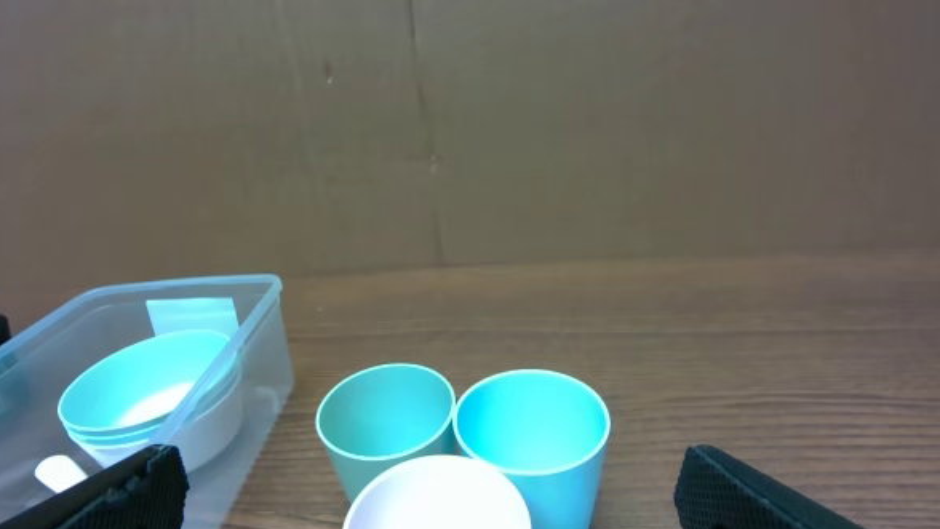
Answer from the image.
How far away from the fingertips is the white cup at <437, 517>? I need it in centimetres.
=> 14.4 centimetres.
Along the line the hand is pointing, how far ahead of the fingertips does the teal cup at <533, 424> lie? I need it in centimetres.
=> 16.5 centimetres.
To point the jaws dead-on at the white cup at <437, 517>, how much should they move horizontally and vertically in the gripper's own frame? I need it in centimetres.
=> Right 0.5 centimetres, then down 11.3 centimetres.
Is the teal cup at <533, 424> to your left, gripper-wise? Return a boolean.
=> False
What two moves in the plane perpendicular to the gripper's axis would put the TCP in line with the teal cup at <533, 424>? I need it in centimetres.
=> Right 6.1 centimetres, then down 12.4 centimetres.
